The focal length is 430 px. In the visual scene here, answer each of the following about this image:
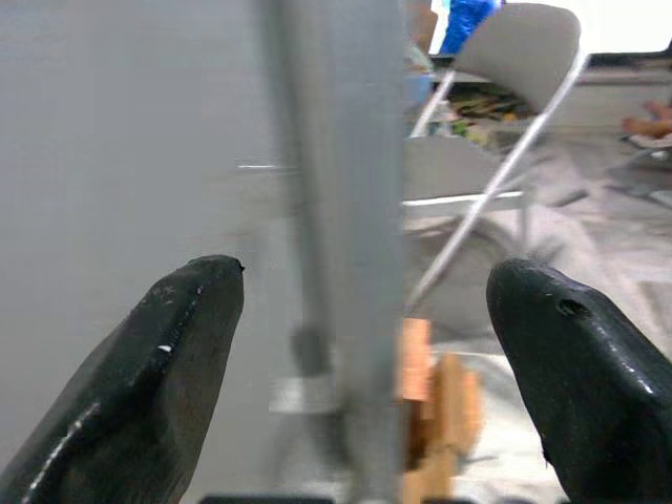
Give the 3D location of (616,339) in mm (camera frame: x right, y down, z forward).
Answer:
(42, 13, 64)

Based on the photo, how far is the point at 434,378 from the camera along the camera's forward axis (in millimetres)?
941

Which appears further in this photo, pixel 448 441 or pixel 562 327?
pixel 448 441

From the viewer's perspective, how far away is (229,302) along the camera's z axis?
88 millimetres

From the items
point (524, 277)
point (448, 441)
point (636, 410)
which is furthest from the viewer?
point (448, 441)

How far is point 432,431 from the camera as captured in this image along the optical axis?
2.833ft

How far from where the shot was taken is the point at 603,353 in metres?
0.06

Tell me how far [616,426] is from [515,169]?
0.91m

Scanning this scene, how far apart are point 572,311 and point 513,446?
3.132ft

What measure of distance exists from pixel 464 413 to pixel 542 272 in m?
0.91

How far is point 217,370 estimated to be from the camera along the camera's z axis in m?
0.09

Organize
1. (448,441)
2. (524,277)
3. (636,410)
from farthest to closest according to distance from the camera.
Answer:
(448,441), (524,277), (636,410)

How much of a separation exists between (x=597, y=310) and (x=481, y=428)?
95.0 centimetres

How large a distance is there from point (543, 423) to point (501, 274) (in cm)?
3.6

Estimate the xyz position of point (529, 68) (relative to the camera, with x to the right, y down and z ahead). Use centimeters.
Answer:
(39.9, -38.3, 88.2)

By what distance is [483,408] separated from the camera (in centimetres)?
93.4

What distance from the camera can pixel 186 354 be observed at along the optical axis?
0.224ft

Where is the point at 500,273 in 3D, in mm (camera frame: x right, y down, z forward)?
(40, 5, 104)

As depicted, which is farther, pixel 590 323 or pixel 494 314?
pixel 494 314

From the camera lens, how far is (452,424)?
2.790ft

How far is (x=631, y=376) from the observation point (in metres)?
0.06
